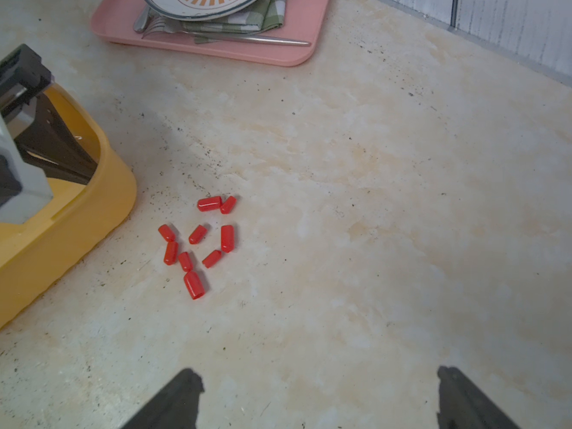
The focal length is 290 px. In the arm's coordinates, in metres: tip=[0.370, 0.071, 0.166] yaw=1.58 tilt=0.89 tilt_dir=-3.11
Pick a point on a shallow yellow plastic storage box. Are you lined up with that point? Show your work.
Shallow yellow plastic storage box: pixel (9, 265)
Going straight down, the gripper lands at: (328, 356)
Error right in the image ≈ -0.237 m
Error up in the image ≈ 0.056 m
Image right, in the arm's axes = (cos(yaw), sin(yaw)) = (cos(1.58), sin(1.58)) = (-0.009, 1.000)
Image up, in the arm's axes = (-sin(yaw), cos(yaw)) = (-1.000, -0.009)
Move = error right × image right + error up × image up = -0.237 × (-0.009, 1.000) + 0.056 × (-1.000, -0.009) = (-0.054, -0.238) m
New position = tip + move = (0.370, 0.071) + (-0.054, -0.238) = (0.316, -0.167) m
Distance to move = √((-0.054)² + (-0.238)²) = 0.244 m
Lined up (within 0.02 m)? 0.244 ≥ 0.02, so no
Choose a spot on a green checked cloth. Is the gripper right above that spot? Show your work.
Green checked cloth: pixel (261, 16)
Going straight down, the gripper lands at: (328, 356)
Error right in the image ≈ -0.084 m
Error up in the image ≈ 0.360 m
Image right, in the arm's axes = (cos(yaw), sin(yaw)) = (cos(1.58), sin(1.58)) = (-0.009, 1.000)
Image up, in the arm's axes = (-sin(yaw), cos(yaw)) = (-1.000, -0.009)
Move = error right × image right + error up × image up = -0.084 × (-0.009, 1.000) + 0.360 × (-1.000, -0.009) = (-0.359, -0.087) m
New position = tip + move = (0.370, 0.071) + (-0.359, -0.087) = (0.011, -0.016) m
Distance to move = √((-0.359)² + (-0.087)²) = 0.369 m
Lined up (within 0.02 m)? 0.369 ≥ 0.02, so no
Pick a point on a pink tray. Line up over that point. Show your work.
Pink tray: pixel (307, 0)
Going straight down, the gripper lands at: (328, 356)
Error right in the image ≈ -0.028 m
Error up in the image ≈ 0.408 m
Image right, in the arm's axes = (cos(yaw), sin(yaw)) = (cos(1.58), sin(1.58)) = (-0.009, 1.000)
Image up, in the arm's axes = (-sin(yaw), cos(yaw)) = (-1.000, -0.009)
Move = error right × image right + error up × image up = -0.028 × (-0.009, 1.000) + 0.408 × (-1.000, -0.009) = (-0.408, -0.032) m
New position = tip + move = (0.370, 0.071) + (-0.408, -0.032) = (-0.038, 0.039) m
Distance to move = √((-0.408)² + (-0.032)²) = 0.409 m
Lined up to begin with (within 0.02 m)? 0.409 ≥ 0.02, so no
